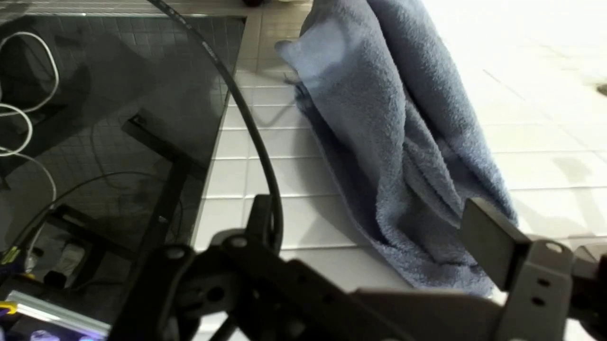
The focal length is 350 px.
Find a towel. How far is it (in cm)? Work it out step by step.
Position in the image: (360, 94)
Edge pixels: (335, 180), (474, 113)
Span in pixels = √((474 - 335)² + (180 - 113)²) = 154 px
Actual span ≈ 14.5 cm
Distance = focal length · actual span / span in pixels = 350 · 14.5 / 154 = 33.0 cm
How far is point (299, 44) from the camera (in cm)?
49.1
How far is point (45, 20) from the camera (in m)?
1.235
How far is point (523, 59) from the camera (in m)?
0.758
